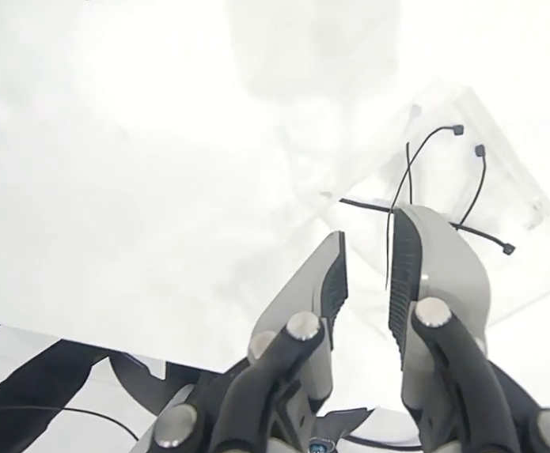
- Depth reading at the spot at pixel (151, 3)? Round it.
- 0.16 m
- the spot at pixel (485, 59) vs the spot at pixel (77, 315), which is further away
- the spot at pixel (77, 315)
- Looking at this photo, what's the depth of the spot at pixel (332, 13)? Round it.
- 0.14 m
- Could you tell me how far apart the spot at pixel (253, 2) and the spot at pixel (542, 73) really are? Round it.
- 0.12 m
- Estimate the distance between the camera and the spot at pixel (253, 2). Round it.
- 0.14 m
